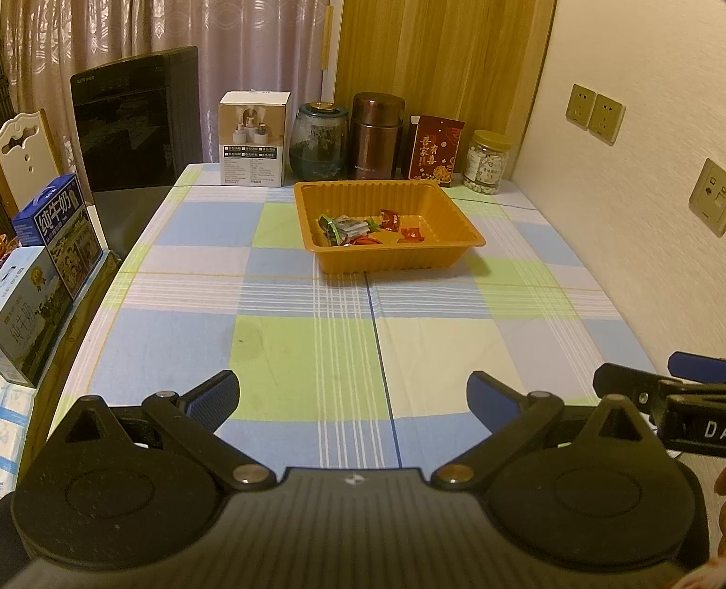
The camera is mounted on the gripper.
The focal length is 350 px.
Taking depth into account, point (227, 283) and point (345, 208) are 0.270 m apart.
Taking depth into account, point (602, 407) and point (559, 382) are 0.400 m apart.
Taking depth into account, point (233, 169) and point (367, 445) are 0.596 m apart.
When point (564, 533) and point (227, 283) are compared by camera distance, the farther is point (227, 283).
